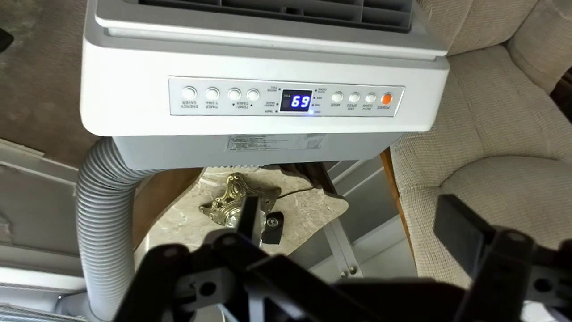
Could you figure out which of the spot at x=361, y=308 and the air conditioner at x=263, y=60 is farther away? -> air conditioner at x=263, y=60
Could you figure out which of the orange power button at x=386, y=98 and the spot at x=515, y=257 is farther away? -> orange power button at x=386, y=98
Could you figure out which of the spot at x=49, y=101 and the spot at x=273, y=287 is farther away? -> spot at x=49, y=101
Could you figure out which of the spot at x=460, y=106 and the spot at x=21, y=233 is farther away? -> spot at x=21, y=233
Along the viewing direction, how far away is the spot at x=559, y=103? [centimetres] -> 94.5
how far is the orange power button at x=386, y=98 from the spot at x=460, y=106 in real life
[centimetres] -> 55.3
